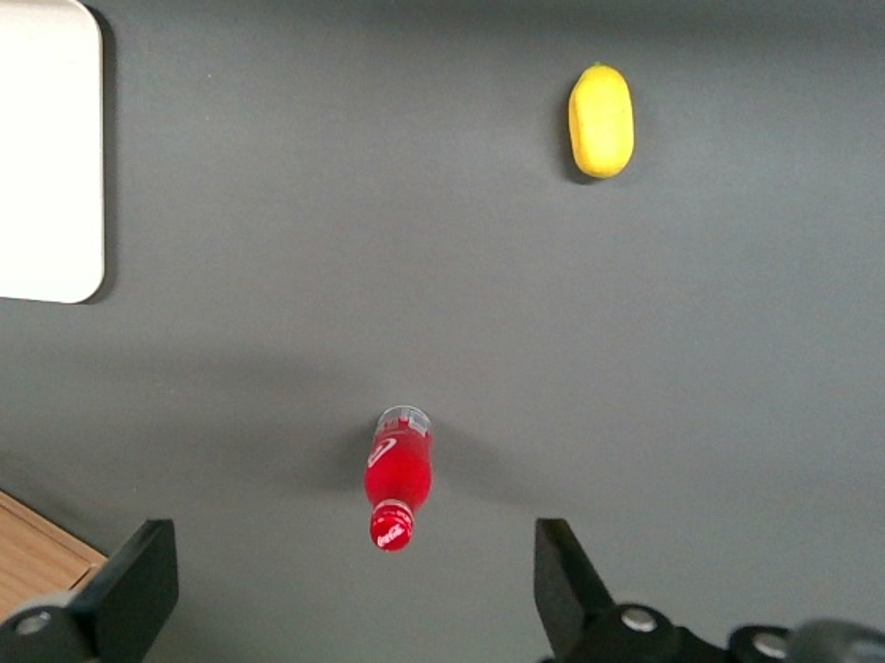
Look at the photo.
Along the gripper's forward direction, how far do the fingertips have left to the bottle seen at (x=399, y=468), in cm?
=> 27.6 centimeters
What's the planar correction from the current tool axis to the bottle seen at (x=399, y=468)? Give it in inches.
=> 0.7 inches right and 3.4 inches down
